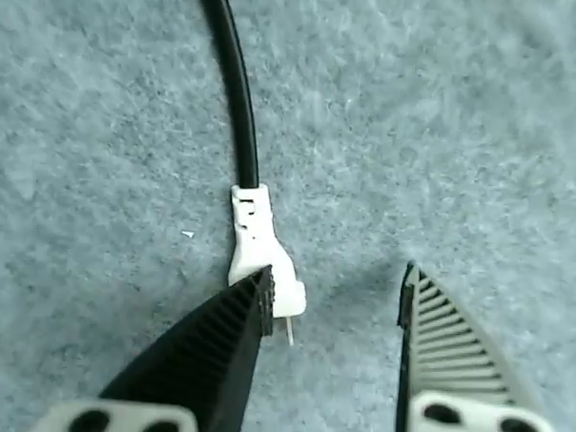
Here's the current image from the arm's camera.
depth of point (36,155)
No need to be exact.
~4 inches
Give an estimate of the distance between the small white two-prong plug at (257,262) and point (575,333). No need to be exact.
~4 inches
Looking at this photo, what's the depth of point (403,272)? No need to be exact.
~5 inches
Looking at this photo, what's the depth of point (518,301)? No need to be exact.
~5 inches
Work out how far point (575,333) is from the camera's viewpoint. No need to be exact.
~5 inches
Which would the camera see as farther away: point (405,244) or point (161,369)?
Point (405,244)
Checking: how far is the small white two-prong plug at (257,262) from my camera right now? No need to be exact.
~5 inches
